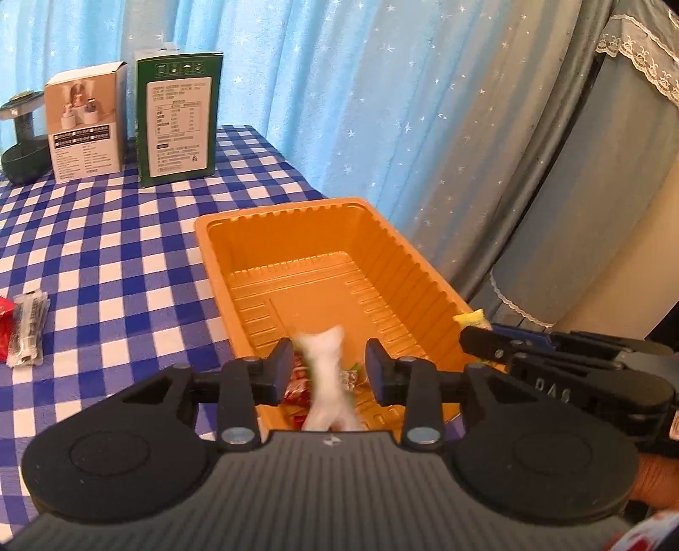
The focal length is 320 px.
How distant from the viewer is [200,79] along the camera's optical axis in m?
0.361

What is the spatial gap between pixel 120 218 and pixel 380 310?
363 millimetres

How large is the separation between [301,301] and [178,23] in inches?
27.10

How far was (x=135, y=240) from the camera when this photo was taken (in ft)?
1.114

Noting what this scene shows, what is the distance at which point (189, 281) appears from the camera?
1.056 ft

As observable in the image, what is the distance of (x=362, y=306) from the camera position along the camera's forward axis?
35.3 centimetres

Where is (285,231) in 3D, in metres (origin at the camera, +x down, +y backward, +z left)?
(-0.042, -0.355, 0.051)

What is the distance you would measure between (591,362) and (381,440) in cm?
12.6

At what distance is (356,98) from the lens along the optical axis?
29.45 inches

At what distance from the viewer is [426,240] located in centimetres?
123.9

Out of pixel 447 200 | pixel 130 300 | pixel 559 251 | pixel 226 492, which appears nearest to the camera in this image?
pixel 226 492

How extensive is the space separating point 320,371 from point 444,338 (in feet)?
0.450

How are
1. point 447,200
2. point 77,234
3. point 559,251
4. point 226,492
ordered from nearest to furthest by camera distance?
point 226,492
point 77,234
point 559,251
point 447,200

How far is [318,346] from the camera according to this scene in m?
0.255

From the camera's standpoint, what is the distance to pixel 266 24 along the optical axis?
53.9cm

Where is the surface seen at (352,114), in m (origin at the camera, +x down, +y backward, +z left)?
(-0.414, -0.780, -0.059)

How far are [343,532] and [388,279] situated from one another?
12.98 inches

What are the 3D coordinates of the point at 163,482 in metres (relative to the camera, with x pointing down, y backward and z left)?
(0.039, -0.042, 0.030)

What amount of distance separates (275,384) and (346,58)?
0.805 meters

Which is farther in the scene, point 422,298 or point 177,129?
point 177,129

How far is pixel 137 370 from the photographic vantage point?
23.3 centimetres

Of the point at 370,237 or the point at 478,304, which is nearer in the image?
the point at 370,237

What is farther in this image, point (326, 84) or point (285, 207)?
point (326, 84)
